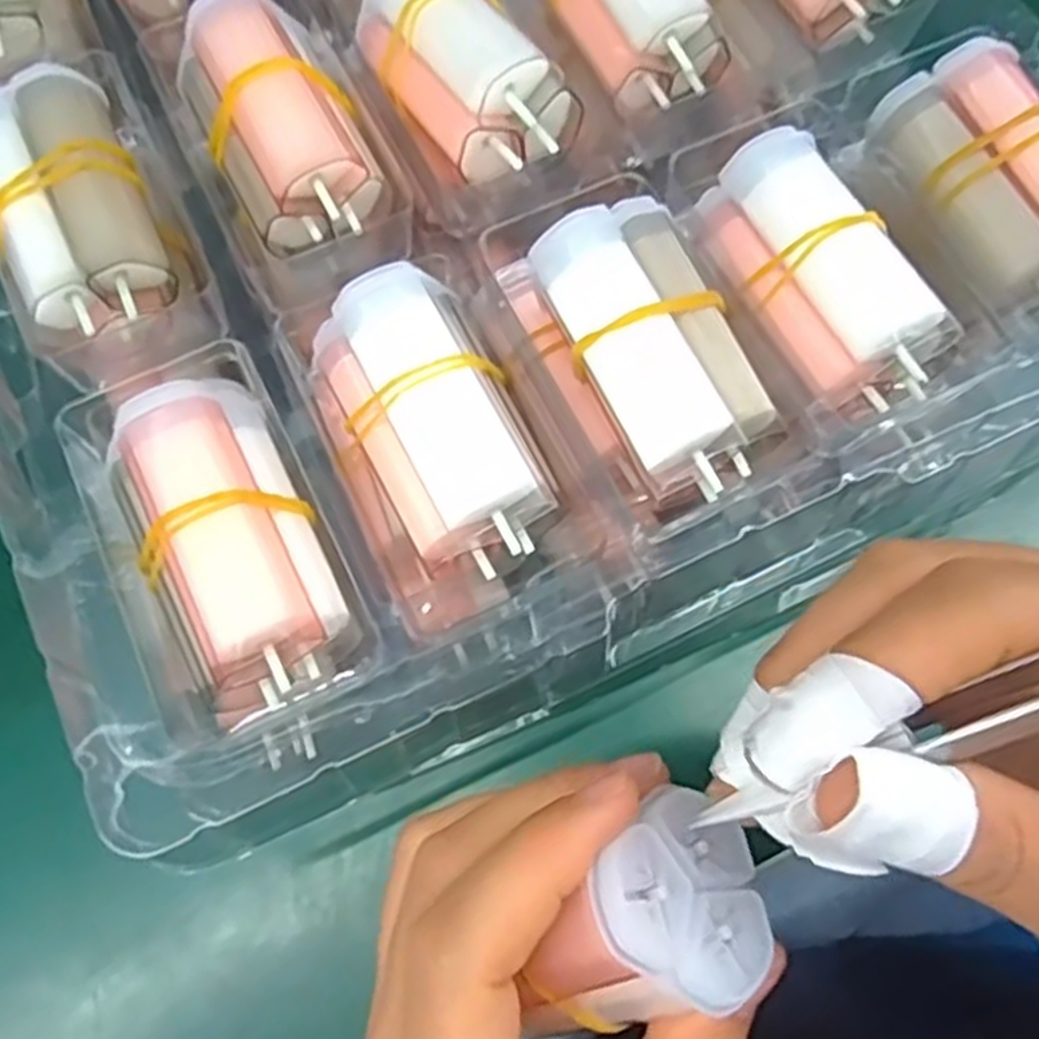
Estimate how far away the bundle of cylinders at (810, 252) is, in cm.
21.2
